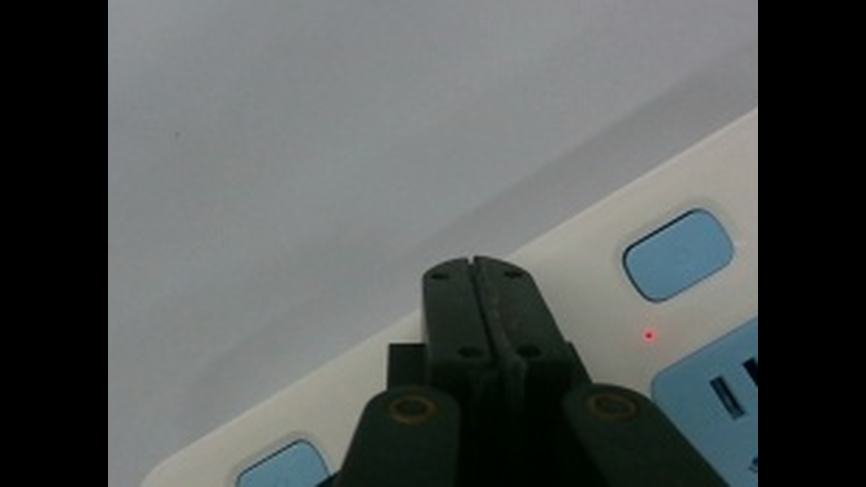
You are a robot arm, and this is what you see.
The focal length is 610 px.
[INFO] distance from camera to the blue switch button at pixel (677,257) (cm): 10.9
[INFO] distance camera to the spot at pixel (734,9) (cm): 14.3
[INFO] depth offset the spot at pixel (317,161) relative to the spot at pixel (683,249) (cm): 4.2
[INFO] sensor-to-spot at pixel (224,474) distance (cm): 11.4
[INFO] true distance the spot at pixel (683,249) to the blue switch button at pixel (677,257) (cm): 0.2
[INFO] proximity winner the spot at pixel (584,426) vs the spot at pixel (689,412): spot at pixel (584,426)
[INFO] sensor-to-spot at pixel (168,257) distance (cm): 15.3
